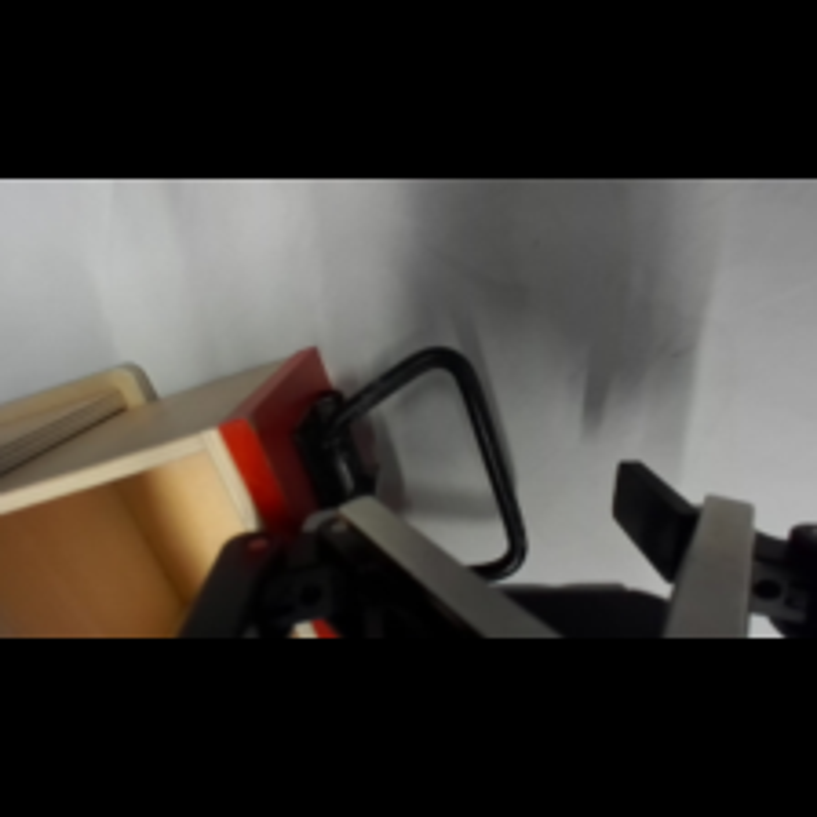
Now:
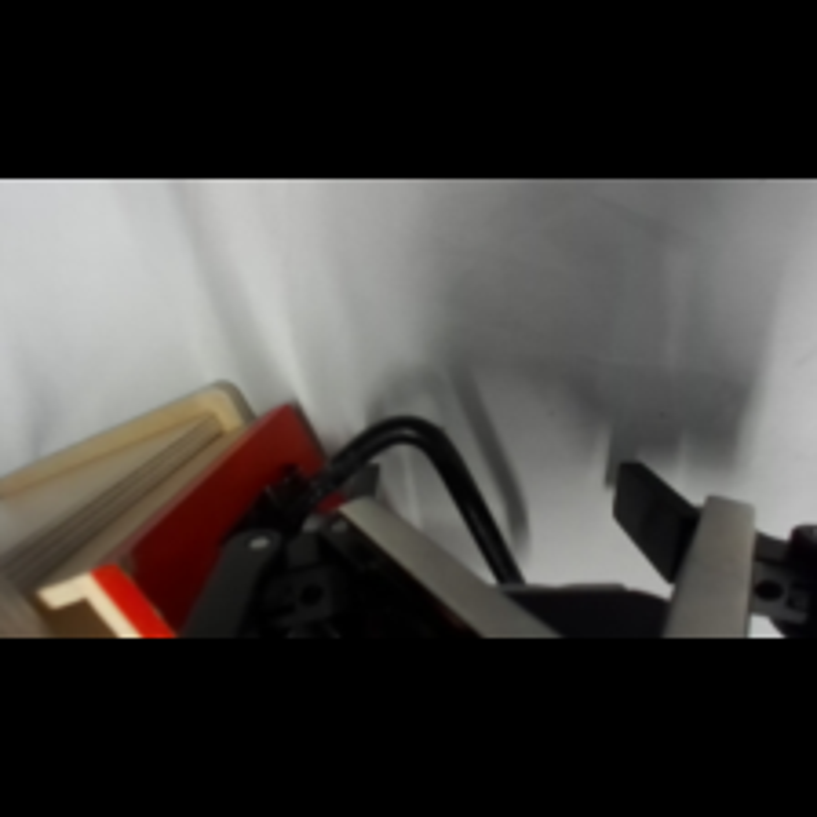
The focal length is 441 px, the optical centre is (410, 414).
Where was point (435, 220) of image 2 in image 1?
[304, 249]
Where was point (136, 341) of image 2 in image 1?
[47, 321]
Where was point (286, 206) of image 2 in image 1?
[185, 223]
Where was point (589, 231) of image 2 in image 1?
[417, 270]
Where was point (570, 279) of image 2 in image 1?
[405, 305]
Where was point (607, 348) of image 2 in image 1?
hidden
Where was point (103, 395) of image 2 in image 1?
[12, 367]
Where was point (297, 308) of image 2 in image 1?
[191, 306]
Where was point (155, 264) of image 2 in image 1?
[68, 257]
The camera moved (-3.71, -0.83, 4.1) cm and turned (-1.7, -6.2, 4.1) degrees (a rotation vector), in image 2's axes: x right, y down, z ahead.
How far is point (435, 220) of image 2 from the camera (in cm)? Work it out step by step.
Match in image 1: (304, 249)
Lens distortion: small
With the camera's turn undone = (304, 249) rotated by (1.7, 6.2, -4.1) degrees = (341, 244)
Parallax in x = 341 - 435 = -94 px
Pixels from centre = 341 - 410 = -69 px
Depth = (focal length * move right - pixels from centre * move ahead) / parallax = (441 * (-3.71) - (-69) * 4.1) / (-94) = (-1636.11 - (-282.9)) / (-94) = -1353.21 / (-94) = 14.4 cm
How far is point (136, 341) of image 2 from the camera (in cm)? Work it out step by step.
Match in image 1: (47, 321)
Lens distortion: small
With the camera's turn undone = (47, 321) rotated by (1.7, 6.2, -4.1) degrees = (113, 338)
Parallax in x = 113 - 136 = -23 px
Pixels from centre = 113 - 410 = -297 px
Depth = (focal length * move right - pixels from centre * move ahead) / parallax = (441 * (-3.71) - (-297) * 4.1) / (-23) = (-1636.11 - (-1217.7)) / (-23) = -418.41 / (-23) = 18.2 cm
